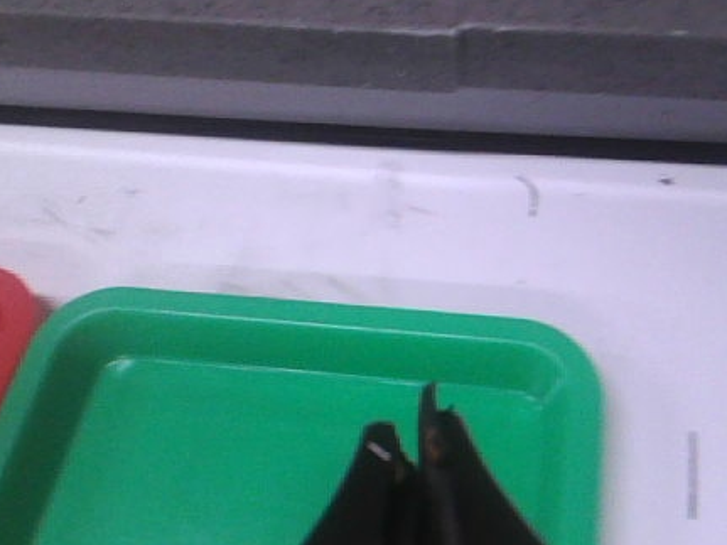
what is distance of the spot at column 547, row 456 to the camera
35.5 centimeters
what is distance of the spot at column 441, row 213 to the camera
43.6 centimeters
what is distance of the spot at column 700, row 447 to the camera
35.6 centimeters
